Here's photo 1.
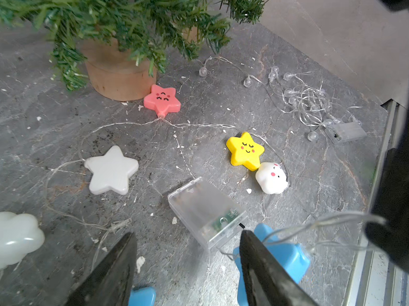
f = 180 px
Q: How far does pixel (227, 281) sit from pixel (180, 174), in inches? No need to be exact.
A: 5
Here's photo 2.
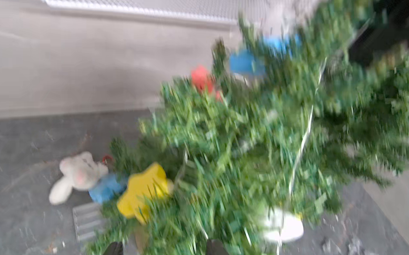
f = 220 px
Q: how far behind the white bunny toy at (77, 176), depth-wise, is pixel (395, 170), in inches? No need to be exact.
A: 4
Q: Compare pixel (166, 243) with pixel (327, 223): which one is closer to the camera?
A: pixel (166, 243)
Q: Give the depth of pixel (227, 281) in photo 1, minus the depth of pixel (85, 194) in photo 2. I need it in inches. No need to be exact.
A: -7
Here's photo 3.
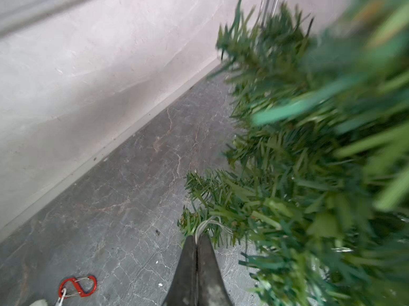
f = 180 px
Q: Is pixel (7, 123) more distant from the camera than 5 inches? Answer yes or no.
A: Yes.
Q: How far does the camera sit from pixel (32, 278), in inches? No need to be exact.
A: 10
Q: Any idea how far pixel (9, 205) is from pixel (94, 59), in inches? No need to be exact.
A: 11
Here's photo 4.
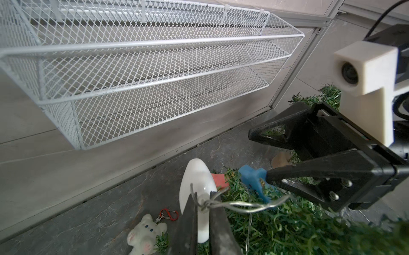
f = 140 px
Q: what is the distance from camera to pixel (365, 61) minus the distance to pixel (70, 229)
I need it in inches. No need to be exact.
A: -10
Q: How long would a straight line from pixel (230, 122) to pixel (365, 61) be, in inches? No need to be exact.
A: 23
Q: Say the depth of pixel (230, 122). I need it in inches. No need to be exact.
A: 27
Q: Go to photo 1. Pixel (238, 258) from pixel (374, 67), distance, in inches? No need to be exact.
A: 25
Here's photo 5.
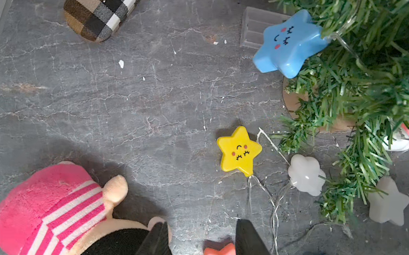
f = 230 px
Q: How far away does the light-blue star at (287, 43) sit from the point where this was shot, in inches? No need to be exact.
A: 7
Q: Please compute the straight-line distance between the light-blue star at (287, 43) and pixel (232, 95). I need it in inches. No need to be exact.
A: 6
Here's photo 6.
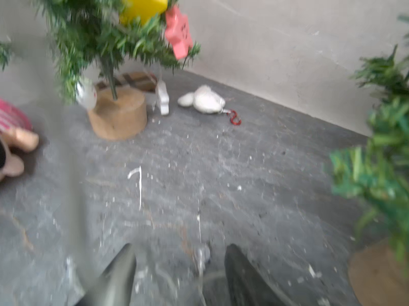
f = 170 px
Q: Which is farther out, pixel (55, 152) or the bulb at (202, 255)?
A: pixel (55, 152)
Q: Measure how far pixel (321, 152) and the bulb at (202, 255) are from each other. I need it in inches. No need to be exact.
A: 11
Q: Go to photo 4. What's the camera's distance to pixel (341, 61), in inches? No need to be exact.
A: 5
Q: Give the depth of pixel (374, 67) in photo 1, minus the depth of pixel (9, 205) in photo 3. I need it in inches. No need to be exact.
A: 9
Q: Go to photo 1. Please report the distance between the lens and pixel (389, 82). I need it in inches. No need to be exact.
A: 20
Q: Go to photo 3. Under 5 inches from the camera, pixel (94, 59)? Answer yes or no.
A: No.
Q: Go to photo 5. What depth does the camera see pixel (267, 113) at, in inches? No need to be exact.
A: 13
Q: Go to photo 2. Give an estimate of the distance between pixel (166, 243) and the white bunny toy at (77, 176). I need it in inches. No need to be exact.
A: 11
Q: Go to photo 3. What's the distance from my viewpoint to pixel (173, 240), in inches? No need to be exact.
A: 11
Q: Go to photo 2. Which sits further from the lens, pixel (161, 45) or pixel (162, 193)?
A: pixel (161, 45)
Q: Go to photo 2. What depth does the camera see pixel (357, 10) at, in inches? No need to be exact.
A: 5
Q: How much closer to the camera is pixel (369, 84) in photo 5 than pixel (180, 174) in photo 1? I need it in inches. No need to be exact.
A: 4
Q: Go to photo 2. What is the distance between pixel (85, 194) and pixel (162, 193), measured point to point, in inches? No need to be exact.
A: 11
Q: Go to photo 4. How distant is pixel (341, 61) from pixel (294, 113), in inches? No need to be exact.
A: 3
